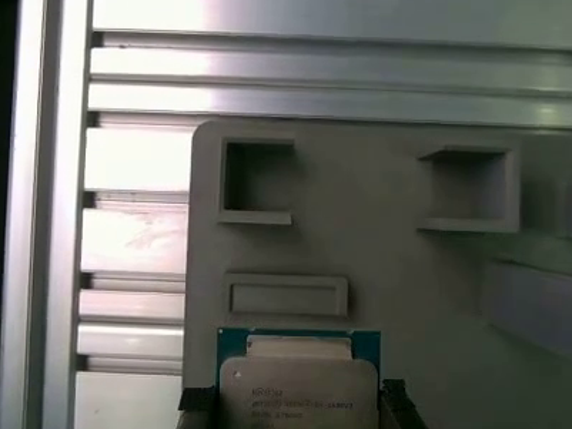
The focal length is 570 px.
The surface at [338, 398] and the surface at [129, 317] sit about fifteen centimetres from each other.
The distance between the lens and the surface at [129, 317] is twenty-eight centimetres.
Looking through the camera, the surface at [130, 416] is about twenty-eight centimetres away.
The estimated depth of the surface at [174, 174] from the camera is twenty-eight centimetres.
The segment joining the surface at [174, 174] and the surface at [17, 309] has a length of ten centimetres.
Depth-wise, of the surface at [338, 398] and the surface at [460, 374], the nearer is the surface at [338, 398].
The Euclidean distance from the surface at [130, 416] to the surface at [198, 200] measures eleven centimetres.
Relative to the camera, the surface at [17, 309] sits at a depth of twenty-seven centimetres.
